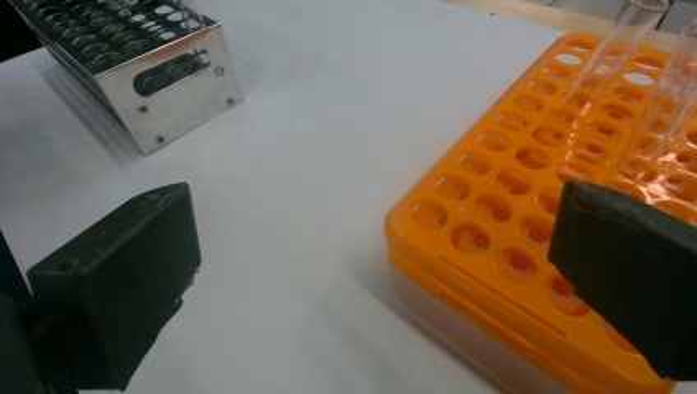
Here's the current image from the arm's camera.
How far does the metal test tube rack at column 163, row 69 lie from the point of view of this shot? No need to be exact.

11 in

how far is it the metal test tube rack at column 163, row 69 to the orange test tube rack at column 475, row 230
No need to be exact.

10 in

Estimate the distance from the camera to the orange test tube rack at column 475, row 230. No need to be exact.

7 in

